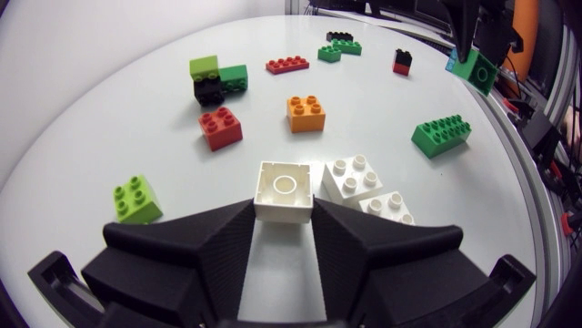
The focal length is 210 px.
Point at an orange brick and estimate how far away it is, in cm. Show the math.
Pixel: (306, 114)
Opposite edges: (287, 115), (324, 113)
Span in the image = √((324 − 287)² + (115 − 113)²) = 37 px
Actual span ≈ 3.4 cm
Depth = focal length × actual span / span in the image = 210 × 3.4 / 37 = 19.3 cm
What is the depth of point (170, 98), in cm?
25.6
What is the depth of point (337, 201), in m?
0.128
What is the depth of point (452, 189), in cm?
13.7
